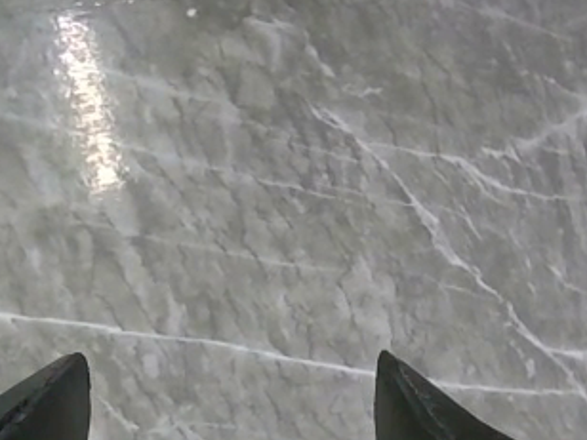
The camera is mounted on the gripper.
Give the depth of the spot at pixel 368,35 relative to the camera.
Its depth is about 35.8 cm.
If I drew a straight line from the spot at pixel 191,334 to the spot at pixel 75,246, how long would it be?
About 6.0 cm apart.
Looking at this photo, is the spot at pixel 191,334 or the spot at pixel 580,20 farther from where the picture was taken?
The spot at pixel 580,20 is farther.
What is the distance between the camera and the spot at pixel 408,343?
It's roughly 34.6 cm from the lens.
The spot at pixel 75,246 — depth?
Close to 29.9 cm.
Of the spot at pixel 490,67 and the spot at pixel 235,343, which one is farther from the camera?
The farther one is the spot at pixel 490,67.
How far does the spot at pixel 368,35 sit from the spot at pixel 235,343?
Roughly 15.6 cm.
How far does the spot at pixel 408,343 sit from the spot at pixel 580,20?
Best guess: 19.5 cm.
